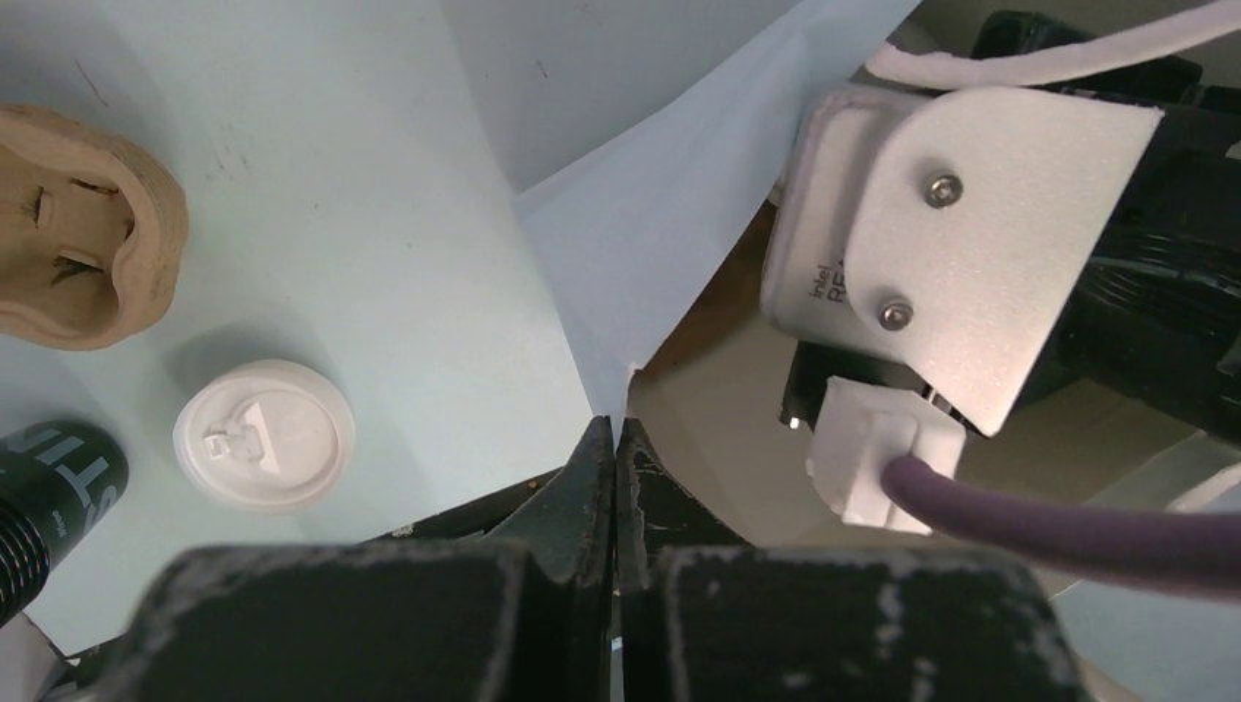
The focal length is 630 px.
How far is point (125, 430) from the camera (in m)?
0.397
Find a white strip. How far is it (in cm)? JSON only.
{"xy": [941, 72], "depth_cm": 10.2}
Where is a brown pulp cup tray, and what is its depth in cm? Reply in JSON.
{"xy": [92, 198], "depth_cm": 32.1}
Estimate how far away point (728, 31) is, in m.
0.354
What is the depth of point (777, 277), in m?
0.107
